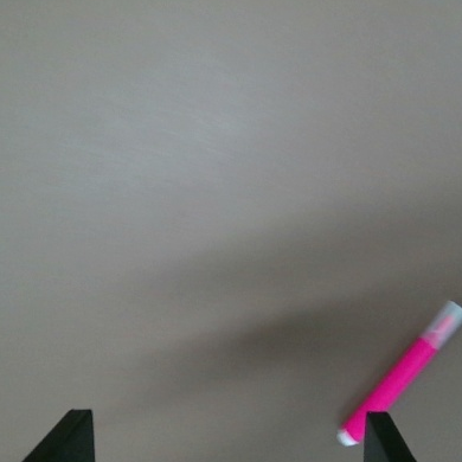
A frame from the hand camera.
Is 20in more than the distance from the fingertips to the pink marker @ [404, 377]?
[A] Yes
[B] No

A

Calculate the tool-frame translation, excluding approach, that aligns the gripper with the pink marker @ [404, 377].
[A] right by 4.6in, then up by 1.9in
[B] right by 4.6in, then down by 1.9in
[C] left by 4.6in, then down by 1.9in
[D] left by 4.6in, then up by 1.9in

B

